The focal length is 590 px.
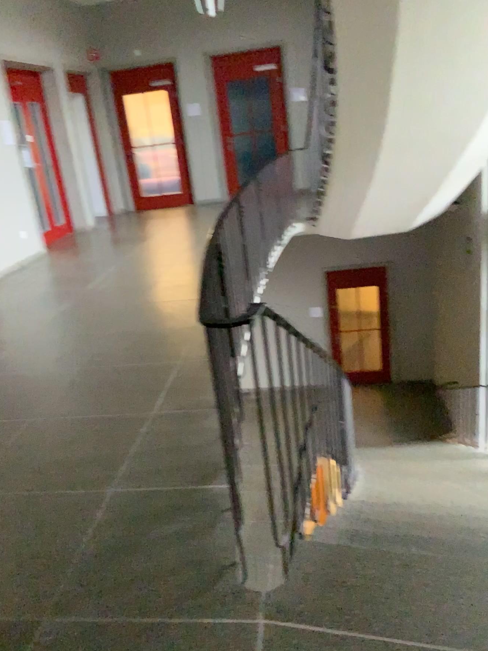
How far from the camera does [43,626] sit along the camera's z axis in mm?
1811

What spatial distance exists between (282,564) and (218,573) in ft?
0.71

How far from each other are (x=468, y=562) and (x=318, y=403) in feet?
3.76

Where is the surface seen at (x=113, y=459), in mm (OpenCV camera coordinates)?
(-595, 609, 2684)

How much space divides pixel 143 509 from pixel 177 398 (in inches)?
36.7

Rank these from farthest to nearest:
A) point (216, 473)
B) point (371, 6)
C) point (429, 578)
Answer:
1. point (371, 6)
2. point (216, 473)
3. point (429, 578)

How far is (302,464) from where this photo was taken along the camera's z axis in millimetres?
2646

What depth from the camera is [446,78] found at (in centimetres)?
411

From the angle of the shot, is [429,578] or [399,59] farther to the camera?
[399,59]

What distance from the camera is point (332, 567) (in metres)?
1.91

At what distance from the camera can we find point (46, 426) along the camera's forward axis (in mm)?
3062

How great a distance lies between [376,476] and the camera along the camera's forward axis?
4414mm

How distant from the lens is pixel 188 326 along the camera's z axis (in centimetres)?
428

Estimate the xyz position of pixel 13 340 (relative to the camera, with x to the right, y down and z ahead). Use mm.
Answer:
(-1733, 109, 4411)

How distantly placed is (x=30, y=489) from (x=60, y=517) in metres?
0.29

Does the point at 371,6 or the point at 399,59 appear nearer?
the point at 371,6

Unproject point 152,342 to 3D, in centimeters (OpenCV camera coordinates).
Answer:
(-63, 12, 403)

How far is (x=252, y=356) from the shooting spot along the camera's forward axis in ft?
7.51

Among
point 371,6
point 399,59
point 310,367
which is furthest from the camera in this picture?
point 399,59

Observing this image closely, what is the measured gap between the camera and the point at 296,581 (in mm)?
1866

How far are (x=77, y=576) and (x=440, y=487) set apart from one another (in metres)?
2.58

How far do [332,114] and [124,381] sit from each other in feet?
8.65
